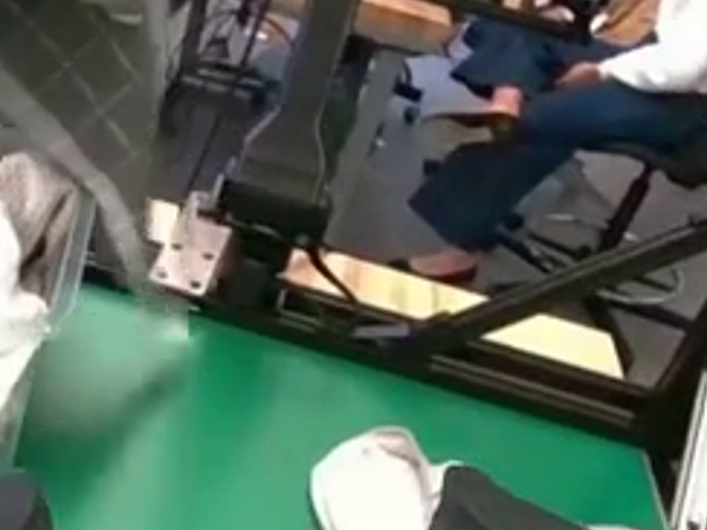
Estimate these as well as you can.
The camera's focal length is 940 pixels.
Question: Camera distance of the spot at 656,114?
Answer: 2190 millimetres from the camera.

Question: How far does the camera sit from the spot at 230,470?
Answer: Maybe 646 millimetres.

Question: How far would I have to move to get from the spot at 363,334 to the spot at 294,490 in a straight line?
Answer: About 198 millimetres apart.

Question: How far from the camera would you say the spot at 337,375 is?
Answer: Around 791 millimetres.

Question: Please determine how far apart the spot at 580,424 and the spot at 656,114 are.
Answer: Just about 1488 millimetres.

Question: The spot at 294,490 or the spot at 363,334, farther from camera?
Answer: The spot at 363,334.

Question: The spot at 580,424 farther than the spot at 76,409 by?
Answer: About 190 millimetres.

